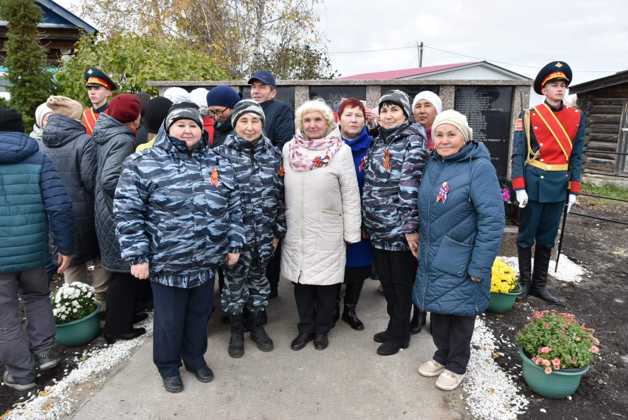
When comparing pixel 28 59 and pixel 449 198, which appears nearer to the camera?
pixel 449 198

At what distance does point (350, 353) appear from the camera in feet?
10.2

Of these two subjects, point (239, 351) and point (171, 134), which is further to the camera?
point (239, 351)

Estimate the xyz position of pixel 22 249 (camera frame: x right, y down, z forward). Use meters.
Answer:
(-1.89, 0.26, 2.62)

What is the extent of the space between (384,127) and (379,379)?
175 cm

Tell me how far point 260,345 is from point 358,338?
804mm

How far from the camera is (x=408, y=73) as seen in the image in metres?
17.0

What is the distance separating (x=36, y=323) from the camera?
2873mm

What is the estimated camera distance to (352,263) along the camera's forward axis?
3.19 meters

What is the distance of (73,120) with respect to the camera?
3357mm

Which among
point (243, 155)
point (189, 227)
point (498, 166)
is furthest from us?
point (498, 166)

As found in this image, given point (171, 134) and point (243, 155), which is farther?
point (243, 155)

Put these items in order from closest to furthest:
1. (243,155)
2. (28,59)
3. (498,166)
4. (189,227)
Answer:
(189,227)
(243,155)
(498,166)
(28,59)

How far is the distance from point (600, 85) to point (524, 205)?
1019 cm

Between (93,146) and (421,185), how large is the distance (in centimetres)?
262

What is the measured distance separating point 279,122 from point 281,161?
2.90 feet

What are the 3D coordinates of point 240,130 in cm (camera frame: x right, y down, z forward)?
(-51, -55, 280)

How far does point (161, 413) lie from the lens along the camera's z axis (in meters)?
2.44

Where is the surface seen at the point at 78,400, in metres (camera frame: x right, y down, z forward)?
(-1.51, 1.22, 2.59)

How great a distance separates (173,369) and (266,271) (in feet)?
4.33

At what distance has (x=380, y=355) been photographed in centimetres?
306

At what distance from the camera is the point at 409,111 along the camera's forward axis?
2.84 metres

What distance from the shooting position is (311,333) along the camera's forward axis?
10.6ft
